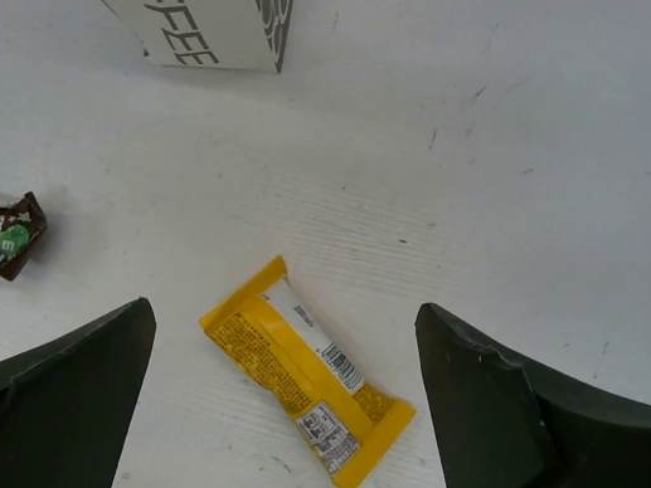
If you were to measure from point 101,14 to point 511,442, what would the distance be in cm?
37.1

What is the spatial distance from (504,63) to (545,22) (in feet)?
0.128

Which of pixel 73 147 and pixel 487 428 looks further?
pixel 73 147

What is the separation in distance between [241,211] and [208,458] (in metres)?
0.161

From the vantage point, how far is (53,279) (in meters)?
0.322

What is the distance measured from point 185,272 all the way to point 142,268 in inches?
1.15

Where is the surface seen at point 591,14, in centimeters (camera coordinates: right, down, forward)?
(17.3, -15.0, 33.0)

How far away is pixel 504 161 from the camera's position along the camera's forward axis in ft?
1.057

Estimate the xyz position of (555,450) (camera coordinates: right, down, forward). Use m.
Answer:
(0.033, 0.030, 0.071)

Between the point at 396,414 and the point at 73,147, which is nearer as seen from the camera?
the point at 396,414

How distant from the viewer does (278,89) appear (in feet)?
1.084

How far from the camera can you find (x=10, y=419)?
2.92 inches

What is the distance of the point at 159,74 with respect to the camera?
13.13 inches

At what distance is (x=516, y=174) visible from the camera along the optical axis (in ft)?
1.054

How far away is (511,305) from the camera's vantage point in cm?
31.3

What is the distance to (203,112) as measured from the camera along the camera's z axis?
0.330 metres

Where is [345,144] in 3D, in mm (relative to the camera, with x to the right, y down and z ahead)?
(13, -65, 326)

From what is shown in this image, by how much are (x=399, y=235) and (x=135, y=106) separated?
198 millimetres

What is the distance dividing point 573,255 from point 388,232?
0.117 meters

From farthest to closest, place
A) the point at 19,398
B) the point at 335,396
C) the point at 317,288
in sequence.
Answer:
1. the point at 317,288
2. the point at 335,396
3. the point at 19,398

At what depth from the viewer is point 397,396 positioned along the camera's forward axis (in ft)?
1.015

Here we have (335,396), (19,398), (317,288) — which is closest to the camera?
(19,398)

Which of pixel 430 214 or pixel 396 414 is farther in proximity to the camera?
pixel 430 214
